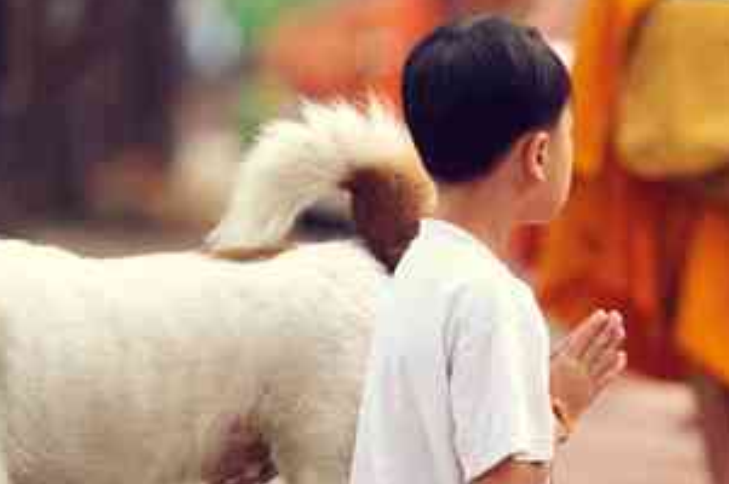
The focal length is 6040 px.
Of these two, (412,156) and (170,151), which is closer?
(412,156)

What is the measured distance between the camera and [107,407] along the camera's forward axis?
1054cm

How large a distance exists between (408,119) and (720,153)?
594 cm

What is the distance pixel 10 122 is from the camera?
38.3 meters

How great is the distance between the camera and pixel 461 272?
31.0 ft

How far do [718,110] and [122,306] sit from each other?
5198 millimetres

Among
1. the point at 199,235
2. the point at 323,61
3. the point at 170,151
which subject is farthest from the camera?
the point at 323,61

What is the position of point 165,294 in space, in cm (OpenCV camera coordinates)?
(-35, 9, 1062)

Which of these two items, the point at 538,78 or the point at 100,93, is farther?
the point at 100,93

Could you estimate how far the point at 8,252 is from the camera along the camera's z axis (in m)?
10.8

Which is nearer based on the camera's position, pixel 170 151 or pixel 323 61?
pixel 170 151

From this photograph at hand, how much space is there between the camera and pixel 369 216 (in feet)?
35.7

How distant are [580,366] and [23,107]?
2901cm

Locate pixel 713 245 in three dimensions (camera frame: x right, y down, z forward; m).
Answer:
(0.95, 0.01, 16.41)

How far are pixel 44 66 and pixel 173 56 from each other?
12.8 metres

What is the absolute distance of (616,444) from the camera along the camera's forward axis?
21.4m

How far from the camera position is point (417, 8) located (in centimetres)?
4796

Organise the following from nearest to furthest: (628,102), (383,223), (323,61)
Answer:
(383,223), (628,102), (323,61)

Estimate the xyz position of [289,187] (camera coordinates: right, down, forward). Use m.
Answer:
(-0.13, -0.10, 10.82)

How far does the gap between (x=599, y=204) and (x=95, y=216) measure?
78.6ft

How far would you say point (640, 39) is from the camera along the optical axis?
1602cm

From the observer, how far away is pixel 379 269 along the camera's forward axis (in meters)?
10.8

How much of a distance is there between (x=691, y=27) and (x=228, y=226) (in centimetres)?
495
